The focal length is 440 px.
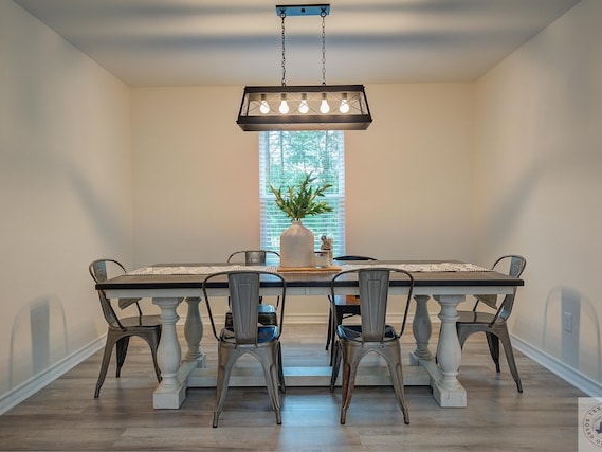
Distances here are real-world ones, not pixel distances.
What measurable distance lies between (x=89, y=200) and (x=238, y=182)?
1517 mm

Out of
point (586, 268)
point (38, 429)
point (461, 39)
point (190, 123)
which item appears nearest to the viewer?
point (38, 429)

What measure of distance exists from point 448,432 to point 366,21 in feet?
9.04

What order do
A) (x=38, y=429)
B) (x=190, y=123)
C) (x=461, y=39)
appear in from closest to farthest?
(x=38, y=429), (x=461, y=39), (x=190, y=123)

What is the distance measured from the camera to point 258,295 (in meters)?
2.49

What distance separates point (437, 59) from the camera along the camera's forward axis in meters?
4.03

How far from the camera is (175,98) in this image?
476cm

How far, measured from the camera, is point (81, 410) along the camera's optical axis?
8.98 feet

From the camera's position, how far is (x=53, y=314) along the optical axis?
3.31 m

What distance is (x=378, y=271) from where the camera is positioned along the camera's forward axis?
8.11ft

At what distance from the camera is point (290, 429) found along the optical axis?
2.45 meters

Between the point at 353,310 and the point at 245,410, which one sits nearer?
the point at 245,410

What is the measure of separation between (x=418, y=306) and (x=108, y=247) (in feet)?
9.60

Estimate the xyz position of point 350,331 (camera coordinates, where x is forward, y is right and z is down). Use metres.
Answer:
(2.81, 0.32, 0.68)

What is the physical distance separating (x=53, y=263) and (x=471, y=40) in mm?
3729

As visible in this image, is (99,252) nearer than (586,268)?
No

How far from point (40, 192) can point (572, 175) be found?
3.78 m

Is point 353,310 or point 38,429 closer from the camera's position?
point 38,429

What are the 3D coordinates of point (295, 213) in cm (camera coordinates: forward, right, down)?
(315, -4, -9)

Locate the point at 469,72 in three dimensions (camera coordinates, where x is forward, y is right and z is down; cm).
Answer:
(442, 169, -154)

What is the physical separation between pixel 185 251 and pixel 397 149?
256 cm

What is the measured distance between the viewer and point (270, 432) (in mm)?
2424

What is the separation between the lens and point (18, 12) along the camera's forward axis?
9.55 ft
